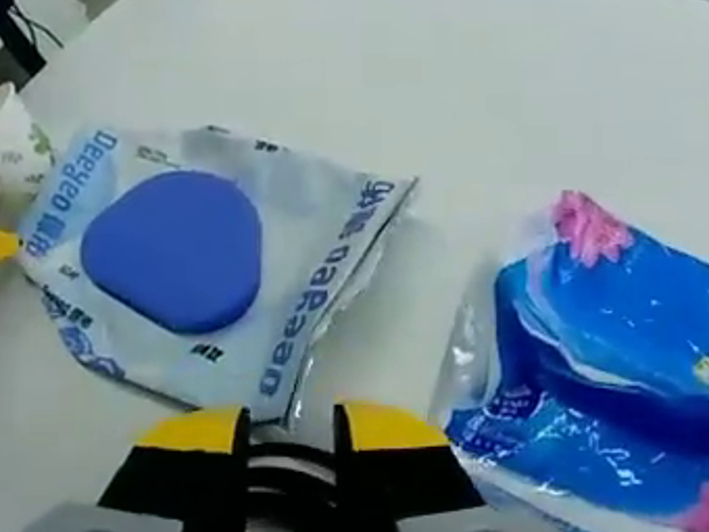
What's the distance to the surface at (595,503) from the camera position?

0.104 m

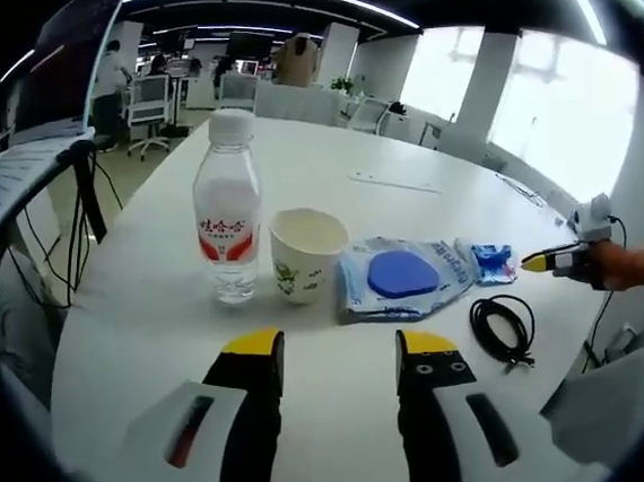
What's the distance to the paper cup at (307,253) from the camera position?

0.192 m

